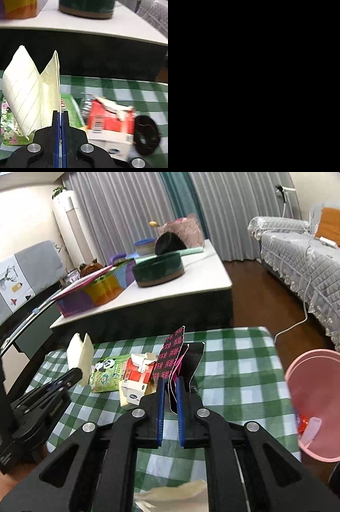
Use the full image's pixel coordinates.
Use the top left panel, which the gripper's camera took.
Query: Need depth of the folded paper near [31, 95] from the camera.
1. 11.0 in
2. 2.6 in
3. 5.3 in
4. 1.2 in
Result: 3. 5.3 in
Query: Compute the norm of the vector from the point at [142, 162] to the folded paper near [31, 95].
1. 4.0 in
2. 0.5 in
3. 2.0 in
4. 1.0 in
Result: 1. 4.0 in
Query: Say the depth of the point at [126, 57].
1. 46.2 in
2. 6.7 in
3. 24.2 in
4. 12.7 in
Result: 4. 12.7 in
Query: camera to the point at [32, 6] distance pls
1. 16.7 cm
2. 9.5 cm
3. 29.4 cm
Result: 3. 29.4 cm
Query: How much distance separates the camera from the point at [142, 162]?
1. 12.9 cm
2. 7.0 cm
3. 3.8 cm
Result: 2. 7.0 cm
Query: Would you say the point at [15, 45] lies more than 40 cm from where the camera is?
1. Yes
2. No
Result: 2. No
